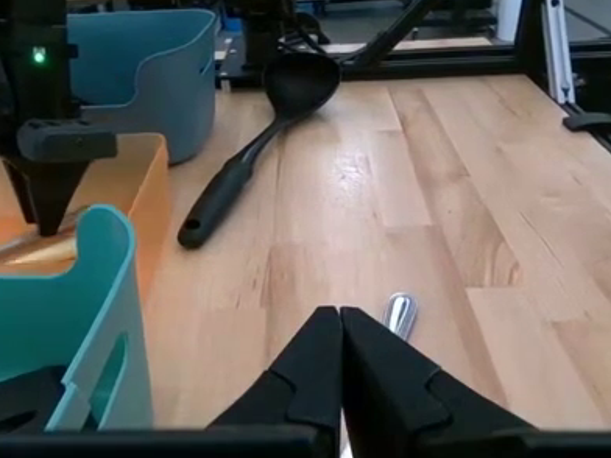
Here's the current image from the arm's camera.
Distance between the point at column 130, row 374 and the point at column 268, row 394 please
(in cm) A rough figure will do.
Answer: Around 17 cm, point to point.
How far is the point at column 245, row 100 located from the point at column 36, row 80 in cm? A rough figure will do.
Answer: About 36 cm.
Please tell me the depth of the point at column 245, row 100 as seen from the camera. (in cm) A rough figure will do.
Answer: The camera is 68 cm from the point at column 245, row 100.
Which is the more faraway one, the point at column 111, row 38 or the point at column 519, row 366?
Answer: The point at column 111, row 38 is further.
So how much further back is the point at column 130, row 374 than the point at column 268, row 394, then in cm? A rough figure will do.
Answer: 15 cm farther.
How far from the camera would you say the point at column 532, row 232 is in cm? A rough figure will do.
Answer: 41 cm or so.
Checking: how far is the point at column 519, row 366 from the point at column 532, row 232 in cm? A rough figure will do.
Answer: 15 cm or so.
